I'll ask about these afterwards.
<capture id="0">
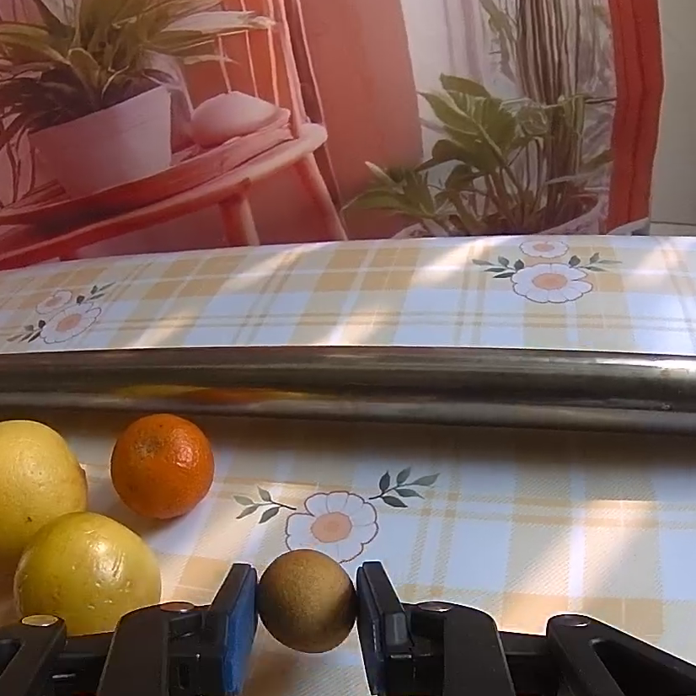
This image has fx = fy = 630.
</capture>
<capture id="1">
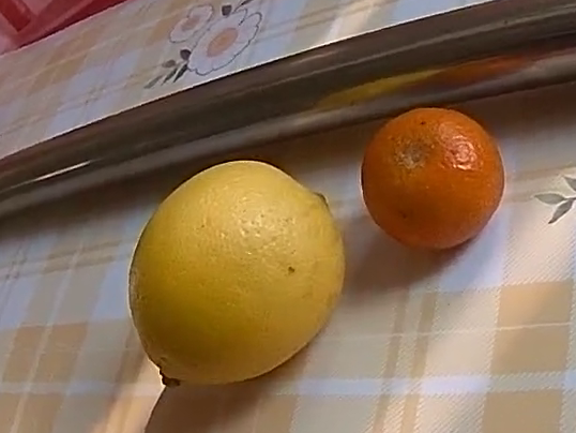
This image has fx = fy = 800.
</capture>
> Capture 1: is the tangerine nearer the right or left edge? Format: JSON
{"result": "right"}
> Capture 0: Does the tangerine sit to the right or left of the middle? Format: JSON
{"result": "left"}
